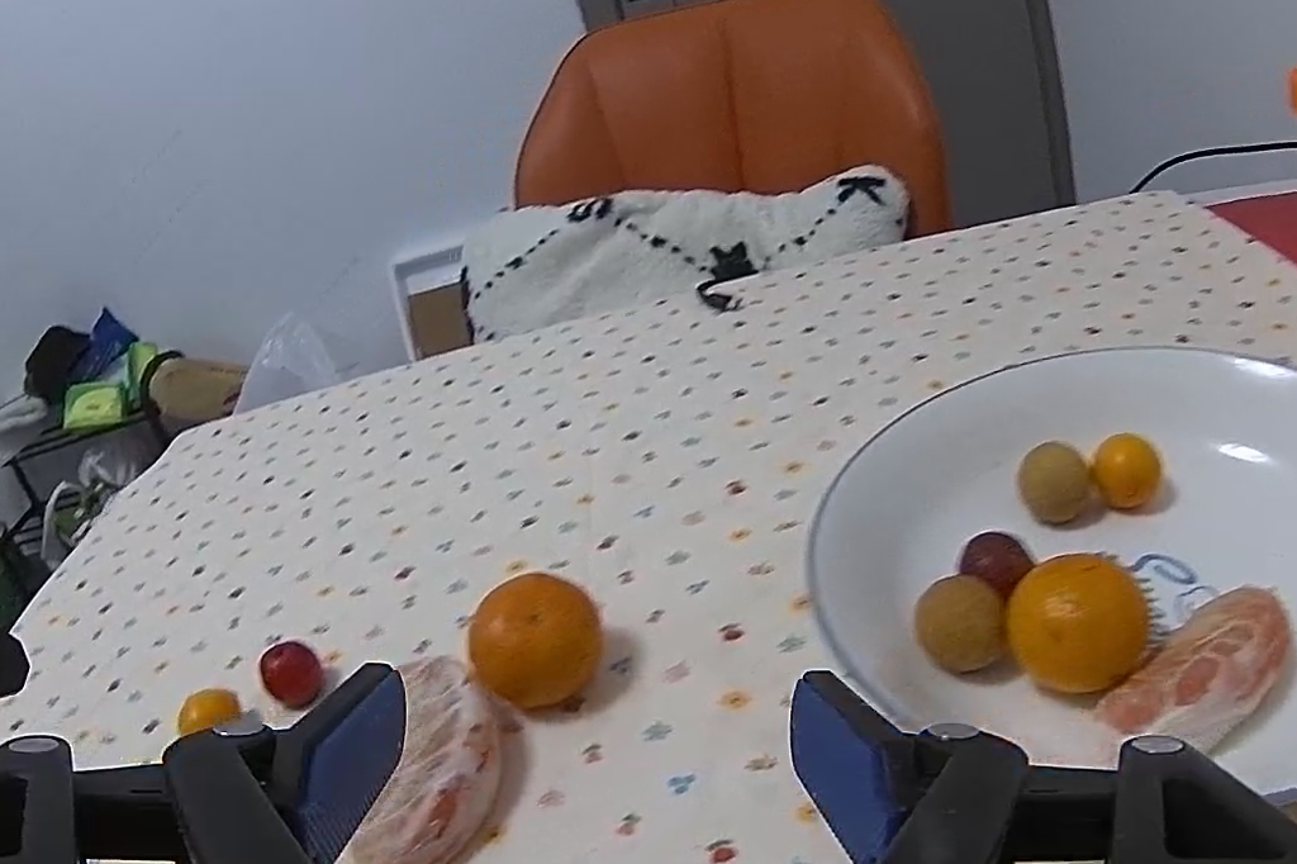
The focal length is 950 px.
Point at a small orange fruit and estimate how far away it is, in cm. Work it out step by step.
Pixel: (535, 636)
Endpoints: (475, 610), (596, 671)
Size in pixels = √((596 - 475)² + (671 - 610)²) = 136 px
True size ≈ 4.3 cm
Distance = focal length × true size / size in pixels = 950 × 4.3 / 136 = 30.0 cm
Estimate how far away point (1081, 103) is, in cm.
155.1
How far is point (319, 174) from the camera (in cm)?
176.4
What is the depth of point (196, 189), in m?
1.776
